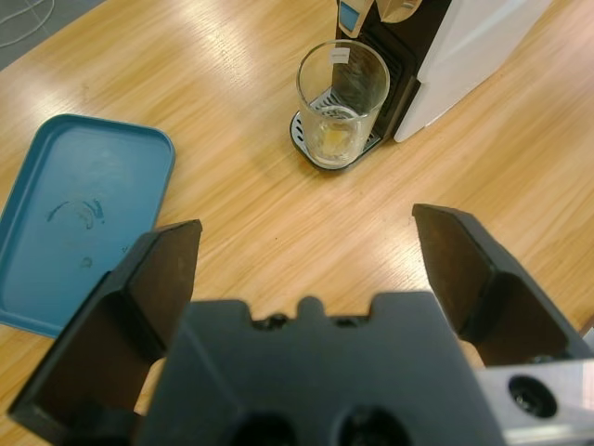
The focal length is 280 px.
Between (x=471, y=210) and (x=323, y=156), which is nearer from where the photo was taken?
(x=323, y=156)

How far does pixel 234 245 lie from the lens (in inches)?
11.76

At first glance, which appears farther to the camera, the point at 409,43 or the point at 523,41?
the point at 523,41

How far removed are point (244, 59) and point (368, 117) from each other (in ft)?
0.711

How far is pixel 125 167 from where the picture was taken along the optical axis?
0.315 m

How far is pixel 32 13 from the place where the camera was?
1295mm

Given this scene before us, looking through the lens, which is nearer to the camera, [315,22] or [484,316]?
[484,316]

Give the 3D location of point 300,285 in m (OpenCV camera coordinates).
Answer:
(-0.003, 0.047, 0.290)

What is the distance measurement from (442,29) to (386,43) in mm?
51

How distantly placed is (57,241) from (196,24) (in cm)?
31.5

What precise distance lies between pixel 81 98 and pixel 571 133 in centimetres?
59.7

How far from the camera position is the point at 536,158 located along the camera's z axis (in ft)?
1.033

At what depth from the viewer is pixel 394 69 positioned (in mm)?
220

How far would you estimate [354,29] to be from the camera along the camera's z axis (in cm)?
18.0

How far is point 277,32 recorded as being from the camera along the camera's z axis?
0.351 metres

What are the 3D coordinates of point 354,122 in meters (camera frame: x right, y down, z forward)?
(0.041, -0.095, 0.220)

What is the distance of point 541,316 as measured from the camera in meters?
0.062
